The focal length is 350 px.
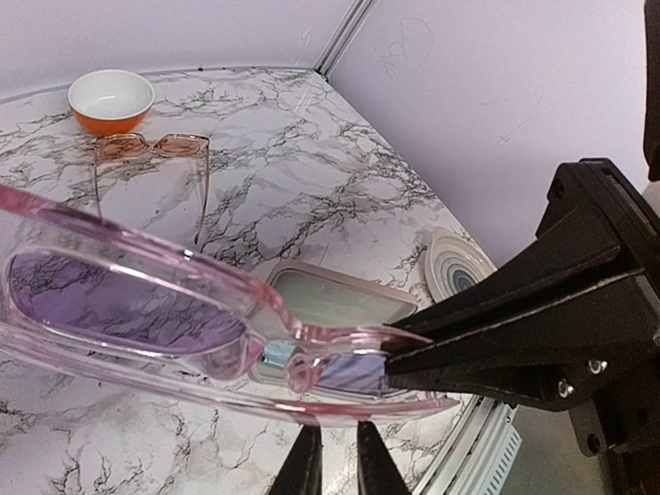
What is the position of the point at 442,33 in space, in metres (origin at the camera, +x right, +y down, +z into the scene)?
(0.224, -0.466, 0.611)

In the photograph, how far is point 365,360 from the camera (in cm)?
9.6

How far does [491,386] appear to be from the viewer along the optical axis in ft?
0.33

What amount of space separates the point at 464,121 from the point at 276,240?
1.600ft

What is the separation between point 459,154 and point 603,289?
685 mm

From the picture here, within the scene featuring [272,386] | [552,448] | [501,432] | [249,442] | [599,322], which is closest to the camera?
[599,322]

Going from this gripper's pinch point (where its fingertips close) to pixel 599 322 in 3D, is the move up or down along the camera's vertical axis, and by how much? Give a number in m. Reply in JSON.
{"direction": "up", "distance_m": 0.036}

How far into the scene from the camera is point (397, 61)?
2.300ft

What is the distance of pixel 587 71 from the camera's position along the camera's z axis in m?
0.46

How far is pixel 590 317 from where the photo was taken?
0.236 ft

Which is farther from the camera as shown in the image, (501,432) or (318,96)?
(318,96)

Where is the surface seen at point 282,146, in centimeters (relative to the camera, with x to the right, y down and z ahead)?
(-8.6, -17.0, 53.1)

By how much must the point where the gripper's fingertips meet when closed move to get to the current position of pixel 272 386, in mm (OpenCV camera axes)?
(-63, 75, 227)

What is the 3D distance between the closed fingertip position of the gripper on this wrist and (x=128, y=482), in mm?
242

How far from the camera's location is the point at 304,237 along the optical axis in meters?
0.45

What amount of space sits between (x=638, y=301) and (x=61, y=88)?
0.65 meters

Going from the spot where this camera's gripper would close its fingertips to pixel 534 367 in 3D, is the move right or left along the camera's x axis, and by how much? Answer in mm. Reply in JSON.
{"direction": "right", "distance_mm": 66}

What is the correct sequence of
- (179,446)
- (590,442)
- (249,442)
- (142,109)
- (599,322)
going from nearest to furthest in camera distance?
(599,322)
(590,442)
(179,446)
(249,442)
(142,109)

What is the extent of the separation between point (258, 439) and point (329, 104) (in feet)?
2.09

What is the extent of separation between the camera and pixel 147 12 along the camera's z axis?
0.41 m

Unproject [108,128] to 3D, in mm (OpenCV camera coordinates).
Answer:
(-273, -151, 338)

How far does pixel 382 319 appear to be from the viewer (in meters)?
0.39

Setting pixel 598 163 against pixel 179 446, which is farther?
pixel 179 446

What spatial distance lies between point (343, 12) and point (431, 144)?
14.99 inches

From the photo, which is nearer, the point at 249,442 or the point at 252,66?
the point at 249,442

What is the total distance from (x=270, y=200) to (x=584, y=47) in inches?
24.39

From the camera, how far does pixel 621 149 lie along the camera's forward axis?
18.51 inches
